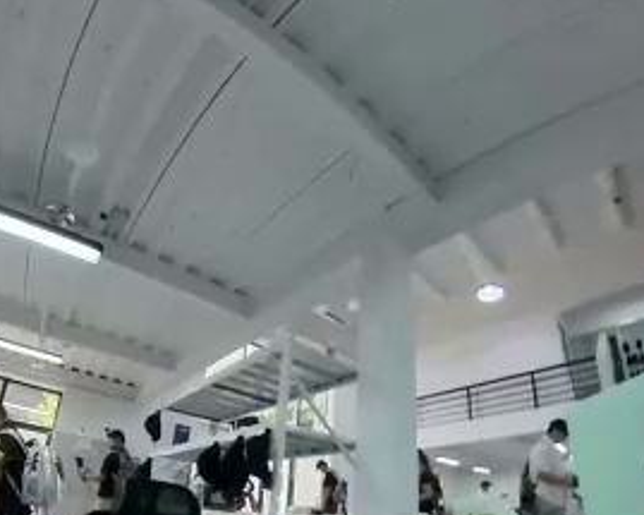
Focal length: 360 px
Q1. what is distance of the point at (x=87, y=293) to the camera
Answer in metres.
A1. 3.40 metres

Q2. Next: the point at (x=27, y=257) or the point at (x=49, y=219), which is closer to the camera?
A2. the point at (x=49, y=219)

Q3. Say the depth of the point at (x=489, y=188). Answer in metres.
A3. 1.93 metres

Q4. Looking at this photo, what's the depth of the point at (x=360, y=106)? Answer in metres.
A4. 1.90 metres

